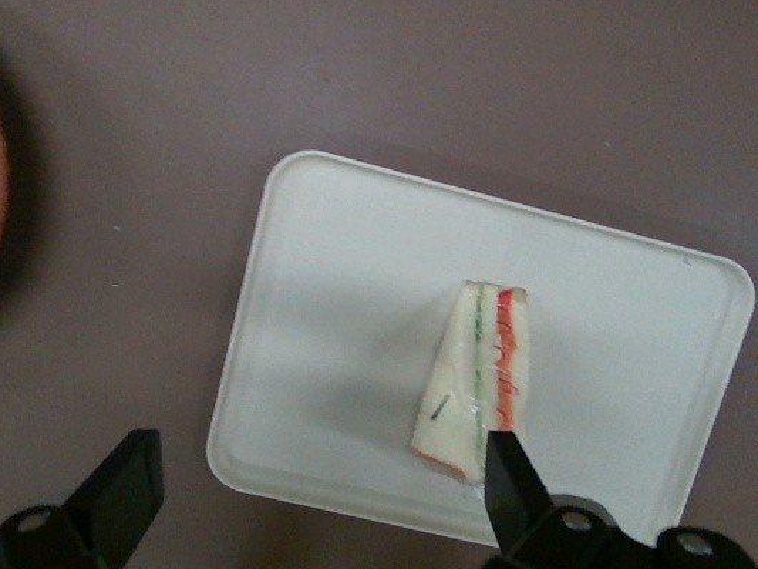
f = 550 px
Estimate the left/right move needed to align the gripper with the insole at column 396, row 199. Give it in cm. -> No insole in view, so I can't say.
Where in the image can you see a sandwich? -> column 475, row 383
